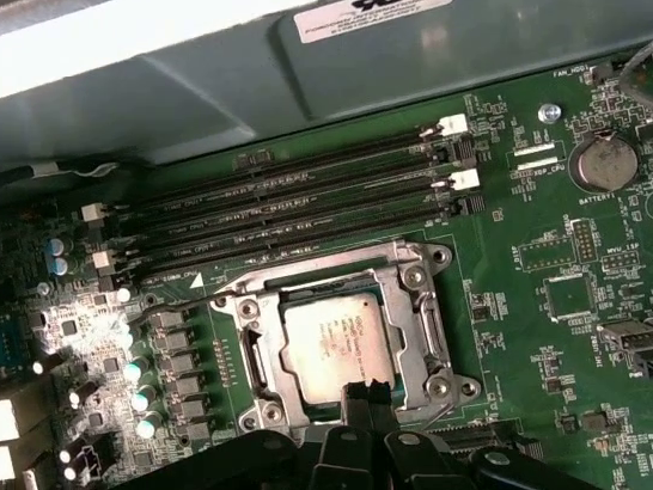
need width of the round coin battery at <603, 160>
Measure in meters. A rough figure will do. roughly 0.02 meters
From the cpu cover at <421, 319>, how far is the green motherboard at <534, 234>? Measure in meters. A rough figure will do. roughly 0.06 meters
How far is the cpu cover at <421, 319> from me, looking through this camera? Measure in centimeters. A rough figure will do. roughly 19 centimeters
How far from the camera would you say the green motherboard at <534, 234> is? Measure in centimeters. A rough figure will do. roughly 19 centimeters
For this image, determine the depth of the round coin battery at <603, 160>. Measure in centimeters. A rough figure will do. roughly 17 centimeters
